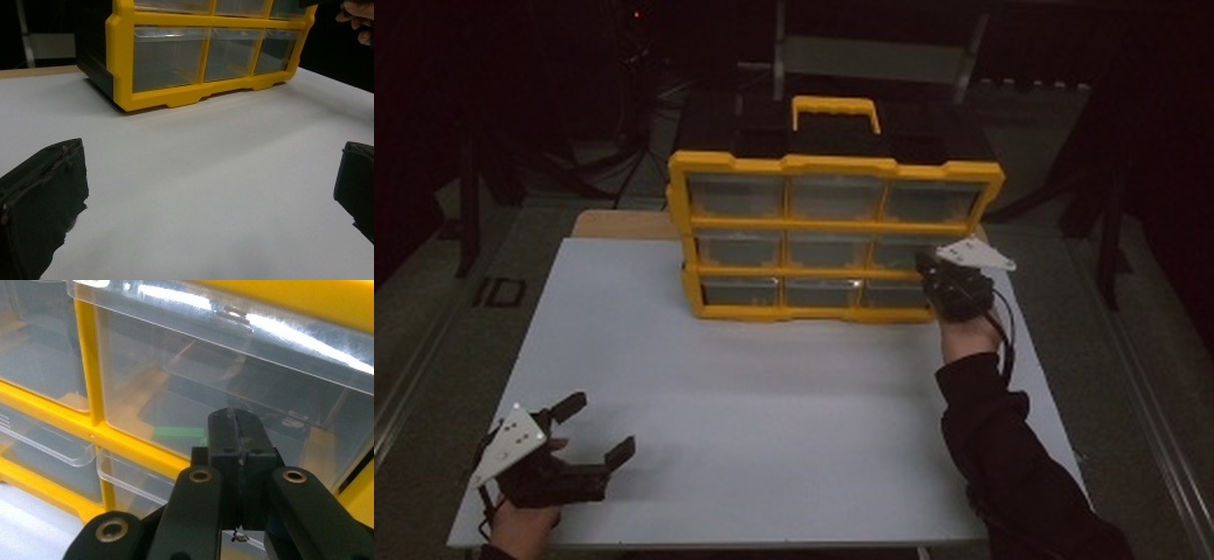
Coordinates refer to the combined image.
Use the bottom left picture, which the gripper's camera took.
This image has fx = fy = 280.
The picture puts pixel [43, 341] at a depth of 130 millimeters.
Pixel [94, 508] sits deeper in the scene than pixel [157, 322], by 125 millimeters.
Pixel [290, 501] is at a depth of 62 millimeters.
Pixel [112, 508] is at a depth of 205 millimeters.
